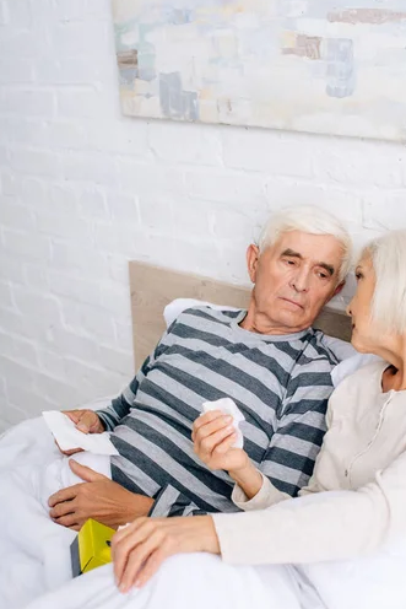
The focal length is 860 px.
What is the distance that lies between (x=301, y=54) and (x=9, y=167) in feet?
3.95

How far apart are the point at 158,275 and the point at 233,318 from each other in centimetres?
37

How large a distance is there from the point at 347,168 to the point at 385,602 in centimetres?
89

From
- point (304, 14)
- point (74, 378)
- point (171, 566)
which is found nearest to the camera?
point (171, 566)

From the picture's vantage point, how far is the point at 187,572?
1.26m

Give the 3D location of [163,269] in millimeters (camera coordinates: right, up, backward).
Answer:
(-104, 92, -2266)

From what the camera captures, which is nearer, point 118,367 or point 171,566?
point 171,566

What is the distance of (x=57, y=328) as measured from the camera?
107 inches

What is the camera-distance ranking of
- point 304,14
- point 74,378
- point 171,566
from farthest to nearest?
point 74,378
point 304,14
point 171,566

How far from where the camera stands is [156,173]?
2.21 meters

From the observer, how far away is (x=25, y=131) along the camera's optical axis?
2549 millimetres

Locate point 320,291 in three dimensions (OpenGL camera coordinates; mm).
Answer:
(254, 28, -1843)

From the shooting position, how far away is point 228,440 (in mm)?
1397

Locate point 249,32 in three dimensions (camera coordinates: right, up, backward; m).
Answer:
(0.10, 0.58, -1.84)

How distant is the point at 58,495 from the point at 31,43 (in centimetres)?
133

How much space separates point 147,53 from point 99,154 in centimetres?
36

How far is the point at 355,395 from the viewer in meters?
1.63

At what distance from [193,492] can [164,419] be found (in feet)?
0.64

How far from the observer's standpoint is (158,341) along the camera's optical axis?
216cm

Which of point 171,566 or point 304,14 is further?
point 304,14

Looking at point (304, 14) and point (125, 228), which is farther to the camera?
point (125, 228)

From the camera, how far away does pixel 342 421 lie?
5.30 feet

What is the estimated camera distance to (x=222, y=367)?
1871 mm
